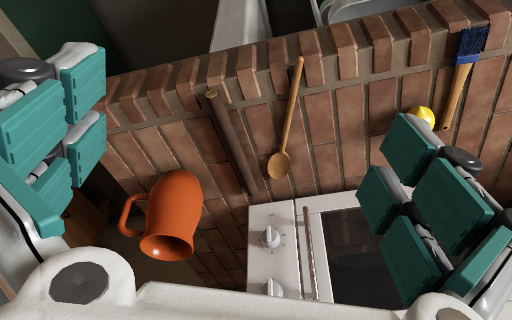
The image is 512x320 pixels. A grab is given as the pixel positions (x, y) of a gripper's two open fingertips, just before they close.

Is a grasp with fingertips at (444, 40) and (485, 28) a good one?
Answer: No

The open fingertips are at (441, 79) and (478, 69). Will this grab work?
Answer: Yes

